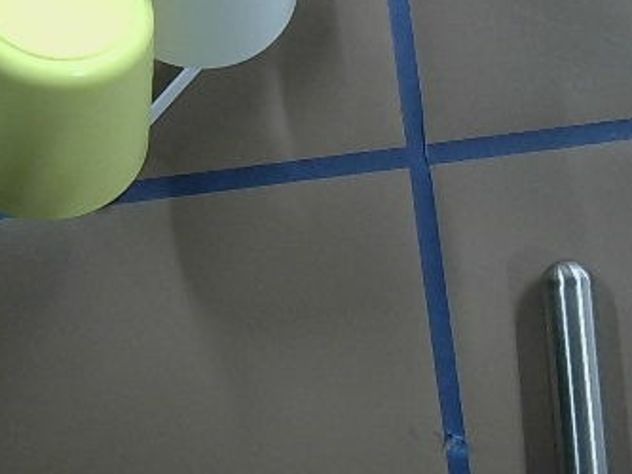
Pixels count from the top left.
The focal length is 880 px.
The photo places the surface at [361, 272] at a depth of 40.6 cm.
Going straight from the surface at [496, 294] to the surface at [598, 8] covers 14.3 cm.
Measured from the camera, the surface at [268, 359] is 40.9 cm away.
Going straight from the surface at [69, 16] to the surface at [405, 224] covers 18.8 cm.
